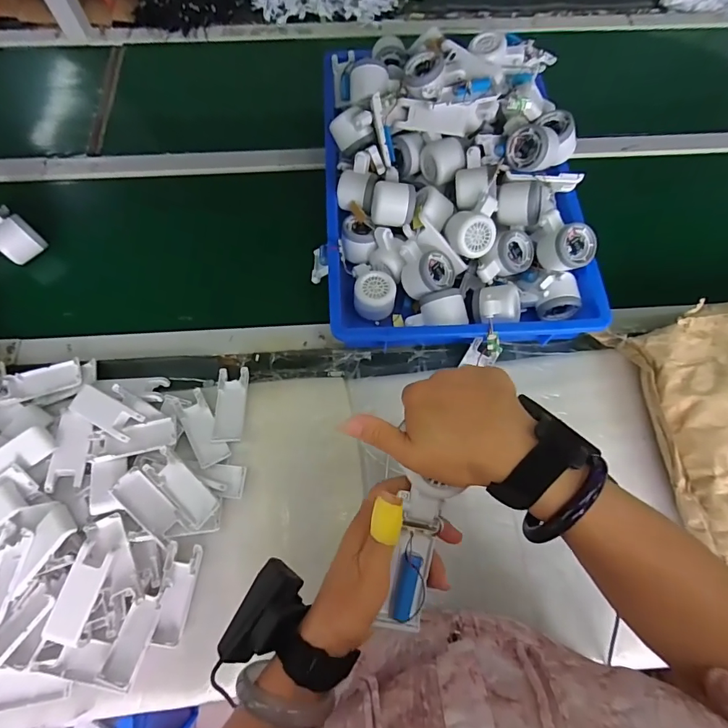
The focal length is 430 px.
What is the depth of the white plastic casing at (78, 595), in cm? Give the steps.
Edge pixels: (109, 551), (68, 646)
Actual size ≈ 11.4 cm
Apparent size = √((109 − 68)² + (646 − 551)²) = 103 px
Distance = focal length × actual size ÷ apparent size = 430 × 11.4 ÷ 103 = 47.6 cm
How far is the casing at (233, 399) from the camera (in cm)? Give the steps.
Edge pixels: (242, 366), (234, 441)
Actual size ≈ 10.0 cm
Apparent size = √((242 − 234)² + (441 − 366)²) = 75 px
Distance = focal length × actual size ÷ apparent size = 430 × 10.0 ÷ 75 = 57.3 cm
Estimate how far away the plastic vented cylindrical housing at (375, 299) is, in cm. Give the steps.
Edge pixels: (374, 270), (374, 321)
Actual size ≈ 7.3 cm
Apparent size = 321 − 270 = 51 px
Distance = focal length × actual size ÷ apparent size = 430 × 7.3 ÷ 51 = 61.5 cm
